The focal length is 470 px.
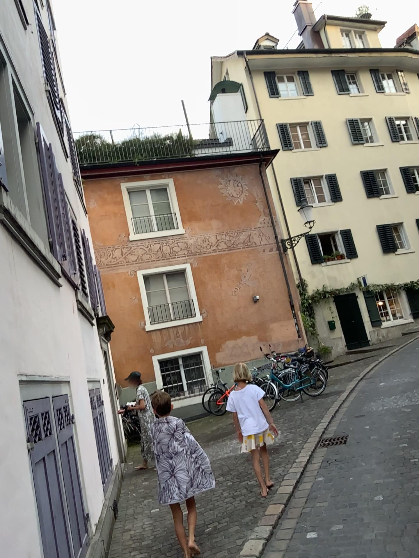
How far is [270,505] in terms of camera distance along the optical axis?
13.8ft

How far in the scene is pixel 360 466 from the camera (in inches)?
185

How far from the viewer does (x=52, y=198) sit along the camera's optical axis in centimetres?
432

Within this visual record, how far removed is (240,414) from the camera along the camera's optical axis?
15.5ft

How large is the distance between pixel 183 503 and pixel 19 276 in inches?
85.2

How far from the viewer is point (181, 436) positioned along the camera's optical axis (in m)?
3.67

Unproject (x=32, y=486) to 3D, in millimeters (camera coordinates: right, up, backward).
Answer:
(-858, -1010, -2256)

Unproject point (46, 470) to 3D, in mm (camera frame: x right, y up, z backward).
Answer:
(-927, -1091, -2629)

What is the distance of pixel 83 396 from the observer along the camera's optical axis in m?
4.71

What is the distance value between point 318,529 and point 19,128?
3923 mm

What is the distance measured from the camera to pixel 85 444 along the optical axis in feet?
14.1

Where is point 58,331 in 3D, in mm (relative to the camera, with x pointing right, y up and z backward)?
(-1208, -430, -3723)

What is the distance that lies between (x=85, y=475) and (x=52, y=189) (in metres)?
2.58

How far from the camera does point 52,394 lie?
3076mm

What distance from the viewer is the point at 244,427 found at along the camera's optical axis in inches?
185
